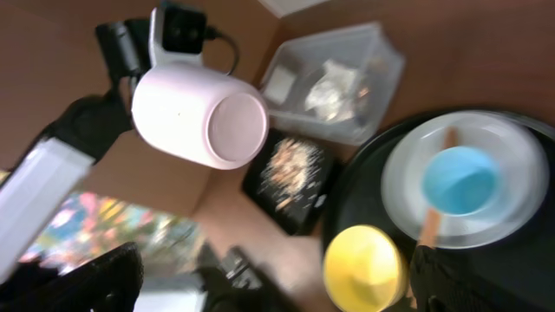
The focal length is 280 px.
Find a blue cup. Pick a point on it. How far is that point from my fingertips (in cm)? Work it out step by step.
Where the fingertips would meet: at (274, 258), depth ≈ 9.5 cm
Blue cup: at (461, 174), depth ≈ 30.9 cm
Ahead = object depth - fingertip depth = 30.9 - 9.5 = 21.4 cm
Right of the fingertips ≈ 20.7 cm
Down from the fingertips ≈ -1.3 cm
Distance = sqrt(ahead^2 + right^2 + down^2) = sqrt(21.4^2 + 20.7^2 + (-1.3)^2) = 29.8 cm
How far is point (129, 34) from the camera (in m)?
0.311
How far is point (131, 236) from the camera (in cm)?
255.5
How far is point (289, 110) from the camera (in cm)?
75.2
